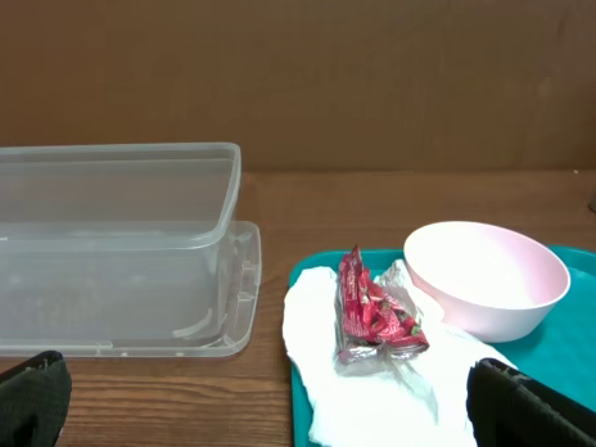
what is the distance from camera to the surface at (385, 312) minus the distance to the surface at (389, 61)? -22.9 centimetres
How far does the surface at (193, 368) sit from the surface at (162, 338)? 3.7 centimetres
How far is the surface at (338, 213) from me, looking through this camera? 50.8 centimetres
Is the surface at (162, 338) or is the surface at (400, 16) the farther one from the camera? the surface at (400, 16)
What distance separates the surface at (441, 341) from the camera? 29.4 centimetres
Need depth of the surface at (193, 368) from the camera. 30.2 centimetres
